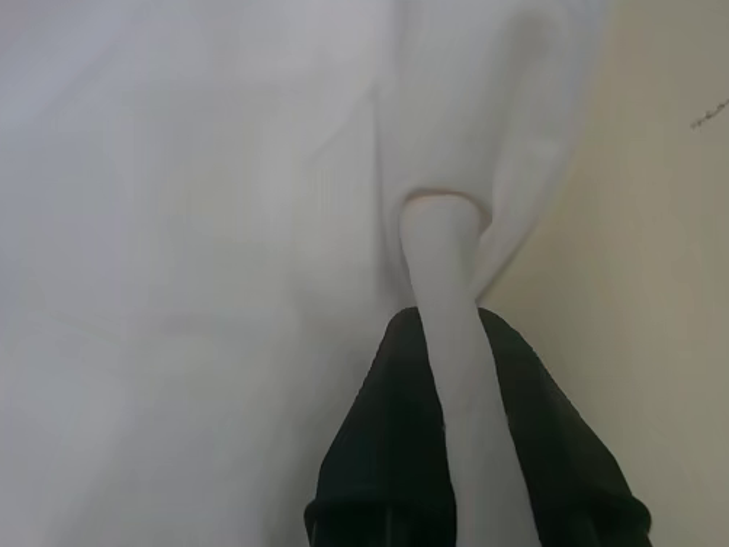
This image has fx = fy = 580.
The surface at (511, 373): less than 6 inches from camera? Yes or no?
yes

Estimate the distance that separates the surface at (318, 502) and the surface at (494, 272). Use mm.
55

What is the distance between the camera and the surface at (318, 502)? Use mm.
61

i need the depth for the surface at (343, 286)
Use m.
0.100

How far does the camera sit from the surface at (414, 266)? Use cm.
8.0

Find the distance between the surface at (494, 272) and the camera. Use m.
0.101

